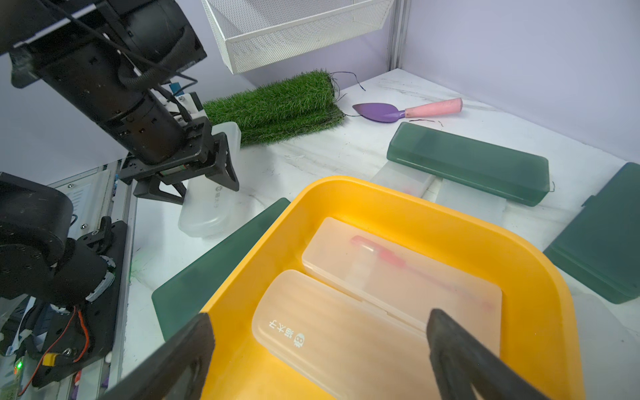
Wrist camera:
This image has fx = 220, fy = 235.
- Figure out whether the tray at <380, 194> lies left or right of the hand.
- right
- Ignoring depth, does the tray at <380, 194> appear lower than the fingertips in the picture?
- no
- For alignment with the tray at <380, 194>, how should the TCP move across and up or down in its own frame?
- right: 7.3 cm; down: 2.6 cm
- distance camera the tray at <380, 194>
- about 25.9 cm
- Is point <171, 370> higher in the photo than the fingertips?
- no
